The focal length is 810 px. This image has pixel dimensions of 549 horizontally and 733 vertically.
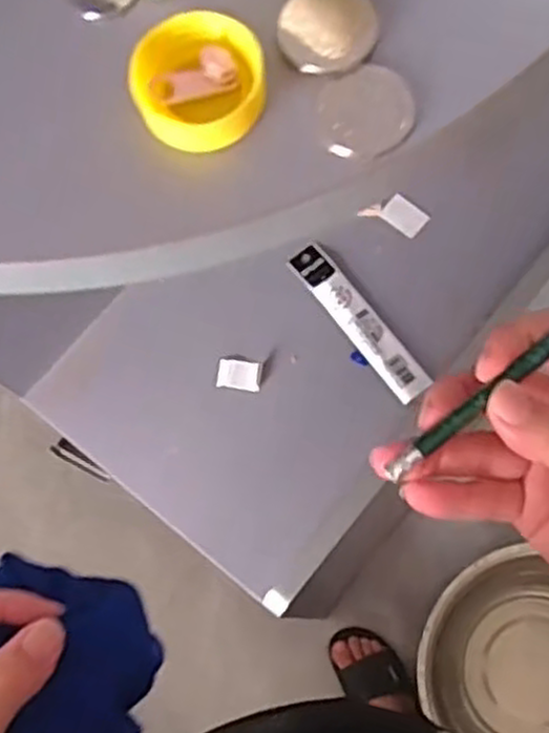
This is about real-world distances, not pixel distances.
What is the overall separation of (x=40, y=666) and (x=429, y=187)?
50.9 centimetres

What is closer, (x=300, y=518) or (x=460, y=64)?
(x=460, y=64)

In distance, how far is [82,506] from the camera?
1.438 metres

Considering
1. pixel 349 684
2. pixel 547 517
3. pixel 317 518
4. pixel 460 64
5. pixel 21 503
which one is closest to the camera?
pixel 460 64

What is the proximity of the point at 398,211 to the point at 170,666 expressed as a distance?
2.875ft

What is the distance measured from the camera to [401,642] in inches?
55.25

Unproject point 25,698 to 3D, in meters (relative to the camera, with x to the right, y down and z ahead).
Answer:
(-0.103, 0.138, 0.337)

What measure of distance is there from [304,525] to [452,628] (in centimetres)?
67.6

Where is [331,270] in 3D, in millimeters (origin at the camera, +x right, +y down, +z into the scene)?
(48, -79, 687)

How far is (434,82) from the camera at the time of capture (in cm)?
20.2

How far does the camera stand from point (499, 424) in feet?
0.971

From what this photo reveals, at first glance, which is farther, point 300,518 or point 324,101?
point 300,518

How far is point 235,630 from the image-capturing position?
1271mm

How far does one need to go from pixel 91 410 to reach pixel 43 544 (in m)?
0.847

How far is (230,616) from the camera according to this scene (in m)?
1.282

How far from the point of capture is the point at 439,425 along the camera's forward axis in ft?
0.985

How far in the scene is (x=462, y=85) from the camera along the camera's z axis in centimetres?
20.1

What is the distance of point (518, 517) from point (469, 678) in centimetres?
103.8

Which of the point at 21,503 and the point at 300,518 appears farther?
the point at 21,503

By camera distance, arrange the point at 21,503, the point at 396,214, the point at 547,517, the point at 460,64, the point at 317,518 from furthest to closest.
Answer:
the point at 21,503 > the point at 396,214 > the point at 317,518 > the point at 547,517 > the point at 460,64

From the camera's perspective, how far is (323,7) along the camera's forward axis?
212mm

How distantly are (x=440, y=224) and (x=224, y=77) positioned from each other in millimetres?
513

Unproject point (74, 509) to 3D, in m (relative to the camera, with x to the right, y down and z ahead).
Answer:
(-0.349, 0.253, 1.439)
